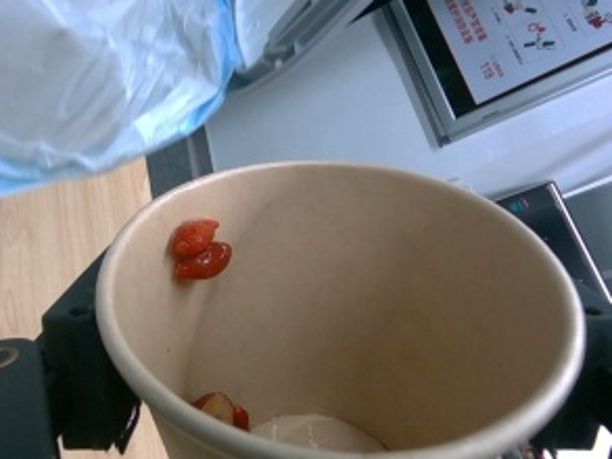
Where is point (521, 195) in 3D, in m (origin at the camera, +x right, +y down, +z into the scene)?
(0.786, -0.127, 1.725)

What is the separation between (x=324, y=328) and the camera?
0.13m

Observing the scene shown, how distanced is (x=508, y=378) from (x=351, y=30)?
1.73m

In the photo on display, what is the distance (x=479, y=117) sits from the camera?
1.40 m

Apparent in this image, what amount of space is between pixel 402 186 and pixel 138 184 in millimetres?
486

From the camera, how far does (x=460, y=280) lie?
0.10 metres

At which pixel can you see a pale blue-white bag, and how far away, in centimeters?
(21,76), 15.4 centimeters

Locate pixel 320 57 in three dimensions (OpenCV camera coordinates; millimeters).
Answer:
(50, -632, 1673)

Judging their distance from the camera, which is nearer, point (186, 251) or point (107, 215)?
point (186, 251)

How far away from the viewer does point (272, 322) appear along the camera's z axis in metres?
0.13

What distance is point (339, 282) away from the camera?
0.13 m

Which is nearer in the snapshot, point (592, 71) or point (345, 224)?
point (345, 224)

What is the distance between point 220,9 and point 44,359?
202 mm

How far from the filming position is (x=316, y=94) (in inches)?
65.22

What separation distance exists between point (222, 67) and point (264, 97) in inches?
63.70

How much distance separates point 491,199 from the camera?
5.658 feet

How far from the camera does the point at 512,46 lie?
139.2 cm
